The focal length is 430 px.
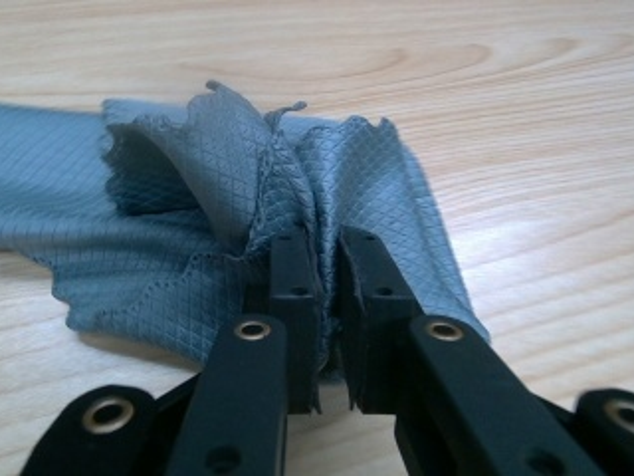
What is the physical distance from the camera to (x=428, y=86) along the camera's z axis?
18.7cm

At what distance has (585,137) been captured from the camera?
0.185 m

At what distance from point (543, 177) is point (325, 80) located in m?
0.093

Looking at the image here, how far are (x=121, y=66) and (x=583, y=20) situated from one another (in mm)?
231

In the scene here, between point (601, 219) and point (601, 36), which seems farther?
point (601, 36)

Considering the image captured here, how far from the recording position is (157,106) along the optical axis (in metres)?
0.155

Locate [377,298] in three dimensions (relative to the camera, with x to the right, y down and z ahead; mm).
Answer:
(10, 11, 76)

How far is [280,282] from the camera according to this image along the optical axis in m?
0.080

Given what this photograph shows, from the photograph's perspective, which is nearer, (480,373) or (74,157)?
(480,373)

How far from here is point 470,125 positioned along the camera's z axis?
178 mm

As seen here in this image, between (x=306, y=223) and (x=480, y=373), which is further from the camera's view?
(x=306, y=223)

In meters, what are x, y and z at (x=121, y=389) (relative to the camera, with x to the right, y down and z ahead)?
(-0.028, 0.022, 0.059)

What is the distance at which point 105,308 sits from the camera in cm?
9.4

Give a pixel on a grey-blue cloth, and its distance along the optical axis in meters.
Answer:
[187,211], 0.118 meters

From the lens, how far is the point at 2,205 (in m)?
0.106

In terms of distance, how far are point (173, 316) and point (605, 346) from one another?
126mm

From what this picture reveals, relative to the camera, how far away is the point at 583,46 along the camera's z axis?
222mm

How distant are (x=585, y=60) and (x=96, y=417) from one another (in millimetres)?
250
